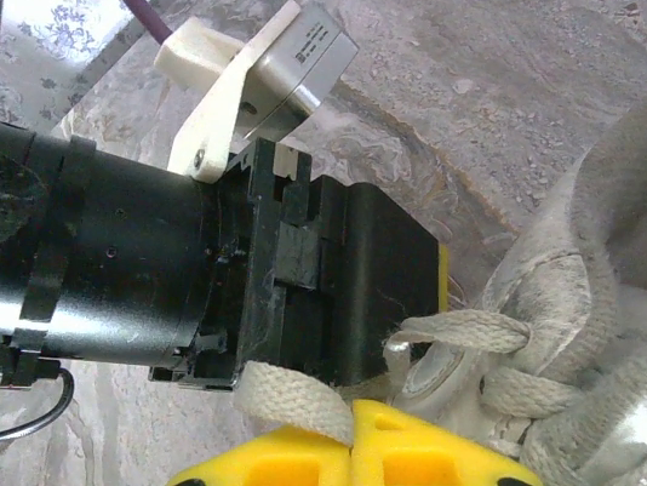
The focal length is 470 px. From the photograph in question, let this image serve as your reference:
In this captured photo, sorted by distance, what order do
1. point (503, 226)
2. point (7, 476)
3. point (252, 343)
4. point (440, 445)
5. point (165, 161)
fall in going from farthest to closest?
point (165, 161), point (7, 476), point (503, 226), point (252, 343), point (440, 445)

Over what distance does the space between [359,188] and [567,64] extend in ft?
0.521

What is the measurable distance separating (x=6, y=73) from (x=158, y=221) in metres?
0.493

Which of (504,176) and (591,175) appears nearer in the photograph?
(591,175)

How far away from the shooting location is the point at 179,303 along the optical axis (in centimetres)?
11.6

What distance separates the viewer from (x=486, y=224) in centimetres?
20.7

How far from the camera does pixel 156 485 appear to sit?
0.752 ft

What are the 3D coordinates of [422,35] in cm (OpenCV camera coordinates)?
(6.0, -12.5, 28.4)

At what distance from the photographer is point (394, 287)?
12.8cm

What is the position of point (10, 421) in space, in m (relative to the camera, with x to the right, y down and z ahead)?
(-0.198, 0.113, 0.304)

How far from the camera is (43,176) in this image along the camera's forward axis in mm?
104

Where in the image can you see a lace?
(296, 398)

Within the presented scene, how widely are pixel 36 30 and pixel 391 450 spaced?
562 mm

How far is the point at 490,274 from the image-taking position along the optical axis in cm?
19.6

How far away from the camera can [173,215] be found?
0.386 feet

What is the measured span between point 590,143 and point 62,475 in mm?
317

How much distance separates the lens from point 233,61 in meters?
0.148

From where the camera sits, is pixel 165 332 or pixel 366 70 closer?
pixel 165 332
